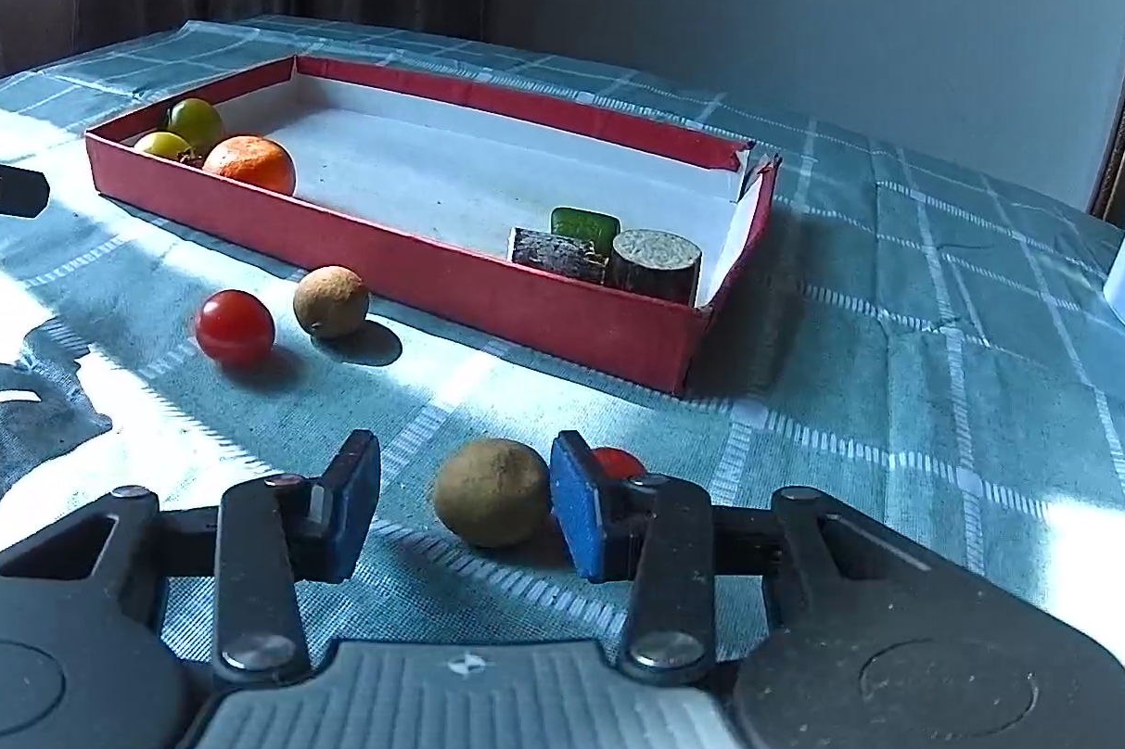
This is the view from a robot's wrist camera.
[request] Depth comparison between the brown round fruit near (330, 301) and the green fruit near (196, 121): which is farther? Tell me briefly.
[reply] Probably the green fruit.
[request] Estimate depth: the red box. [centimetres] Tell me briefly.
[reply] The camera is 38.8 cm from the red box.
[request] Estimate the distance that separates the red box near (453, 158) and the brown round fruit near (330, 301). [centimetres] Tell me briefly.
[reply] ~17.9 cm
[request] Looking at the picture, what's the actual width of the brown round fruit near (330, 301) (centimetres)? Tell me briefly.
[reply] Somewhere near 2.6 cm.
